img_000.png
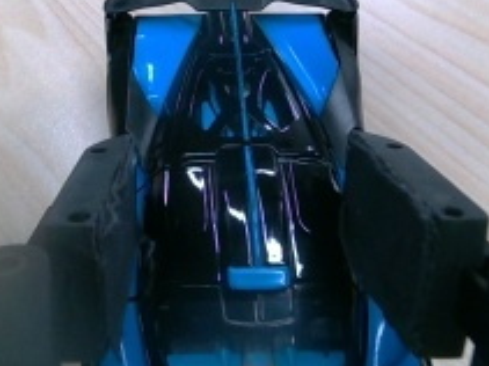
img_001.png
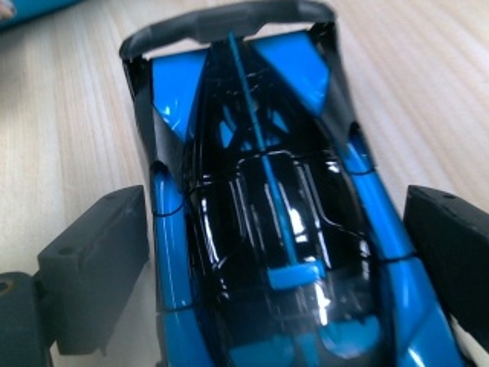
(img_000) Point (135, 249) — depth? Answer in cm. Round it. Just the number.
9
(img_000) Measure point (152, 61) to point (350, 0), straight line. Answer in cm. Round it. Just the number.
5
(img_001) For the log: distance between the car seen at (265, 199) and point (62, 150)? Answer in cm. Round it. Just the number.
9
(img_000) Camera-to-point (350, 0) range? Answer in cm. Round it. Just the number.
13
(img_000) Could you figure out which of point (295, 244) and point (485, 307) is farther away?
point (295, 244)
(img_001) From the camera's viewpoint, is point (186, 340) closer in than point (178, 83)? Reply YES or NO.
YES
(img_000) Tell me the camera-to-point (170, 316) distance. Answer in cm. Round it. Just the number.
9
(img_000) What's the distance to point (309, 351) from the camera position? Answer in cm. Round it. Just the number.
9
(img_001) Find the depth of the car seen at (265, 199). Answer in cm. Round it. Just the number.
8
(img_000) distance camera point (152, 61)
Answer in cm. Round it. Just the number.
11
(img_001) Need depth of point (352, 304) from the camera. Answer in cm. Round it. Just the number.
8
